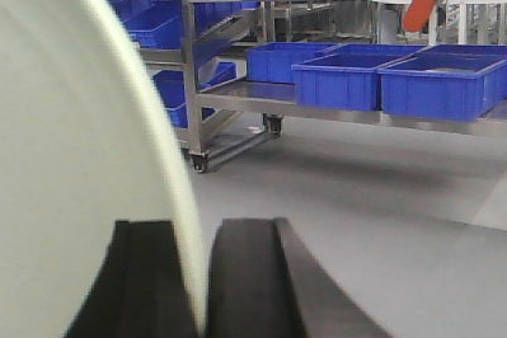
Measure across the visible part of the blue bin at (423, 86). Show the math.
True span: about 43.5 cm
Endpoints: (381, 85), (502, 89)
Span in the image = sqrt((502 - 381)^2 + (89 - 85)^2) = 121 px
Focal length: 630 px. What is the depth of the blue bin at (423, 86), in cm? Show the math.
Depth = focal length * true span / span in the image = 630 * 43.5 / 121 = 226.5 cm
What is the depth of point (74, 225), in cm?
14.6
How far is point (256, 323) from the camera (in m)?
0.087
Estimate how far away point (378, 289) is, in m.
1.897
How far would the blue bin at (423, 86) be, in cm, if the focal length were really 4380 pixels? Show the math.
Depth = focal length * true span / span in the image = 4380 * 43.5 / 121 = 1574.6 cm
